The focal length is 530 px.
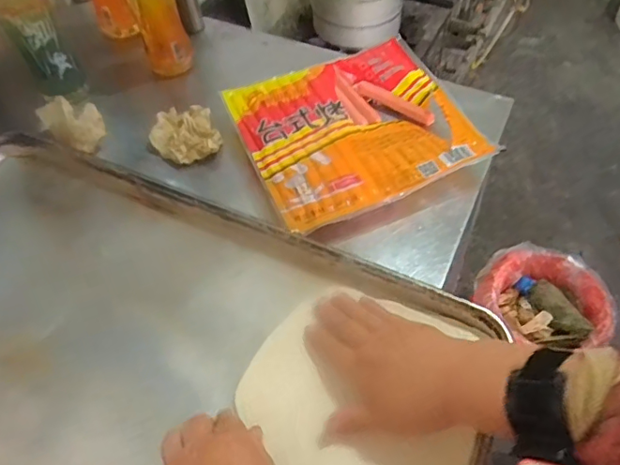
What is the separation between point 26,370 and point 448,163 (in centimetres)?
49.7

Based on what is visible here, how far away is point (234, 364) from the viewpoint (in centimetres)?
47.7

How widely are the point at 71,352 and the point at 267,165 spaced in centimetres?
30.5

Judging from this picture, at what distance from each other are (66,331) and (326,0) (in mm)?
1143

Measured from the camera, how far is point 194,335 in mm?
496

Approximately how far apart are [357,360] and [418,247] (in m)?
0.241

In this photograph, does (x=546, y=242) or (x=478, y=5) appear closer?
(x=546, y=242)

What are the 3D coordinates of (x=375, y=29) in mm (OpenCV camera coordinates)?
(179, -554, 1423)

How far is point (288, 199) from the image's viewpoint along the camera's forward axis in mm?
630

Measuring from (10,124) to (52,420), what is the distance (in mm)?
667

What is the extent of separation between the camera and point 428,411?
1.174 feet

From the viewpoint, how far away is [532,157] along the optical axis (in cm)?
173.8

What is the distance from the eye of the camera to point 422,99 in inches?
28.97

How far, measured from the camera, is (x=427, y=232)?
2.065 ft

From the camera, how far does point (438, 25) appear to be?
159.2 centimetres

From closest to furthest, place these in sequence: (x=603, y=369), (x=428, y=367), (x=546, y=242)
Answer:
1. (x=603, y=369)
2. (x=428, y=367)
3. (x=546, y=242)

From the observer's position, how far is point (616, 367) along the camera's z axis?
29.8 cm

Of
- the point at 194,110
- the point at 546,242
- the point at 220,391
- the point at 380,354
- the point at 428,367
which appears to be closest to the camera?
the point at 428,367

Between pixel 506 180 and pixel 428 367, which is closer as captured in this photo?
pixel 428 367

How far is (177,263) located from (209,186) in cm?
19.5

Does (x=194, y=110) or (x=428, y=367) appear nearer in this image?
(x=428, y=367)

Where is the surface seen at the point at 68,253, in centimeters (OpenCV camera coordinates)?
(-24.3, 2.1, 54.9)

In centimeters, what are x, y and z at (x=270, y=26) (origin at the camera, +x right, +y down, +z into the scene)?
(-11.8, -62.6, 161.1)
